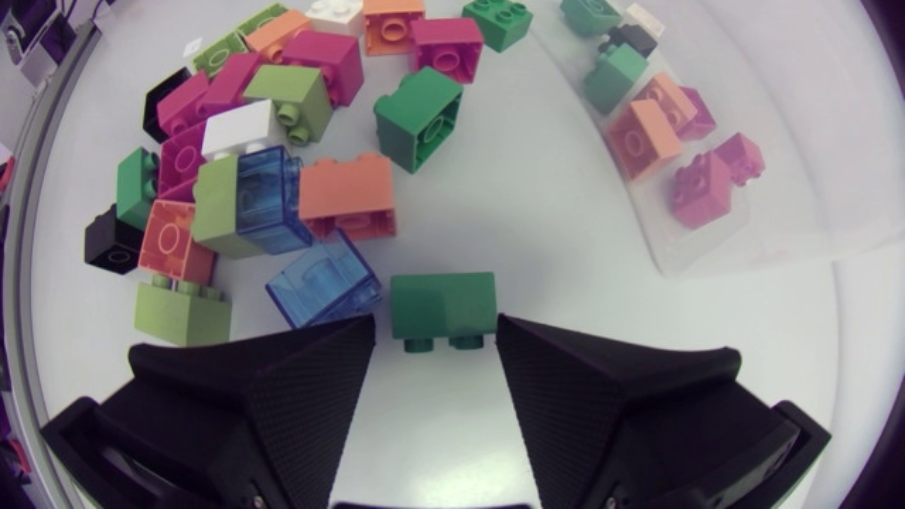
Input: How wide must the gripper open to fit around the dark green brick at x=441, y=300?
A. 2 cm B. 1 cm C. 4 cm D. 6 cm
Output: A
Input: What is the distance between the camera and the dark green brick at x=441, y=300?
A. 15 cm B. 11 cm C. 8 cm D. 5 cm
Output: B
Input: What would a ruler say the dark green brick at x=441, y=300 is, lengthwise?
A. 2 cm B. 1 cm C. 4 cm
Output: C
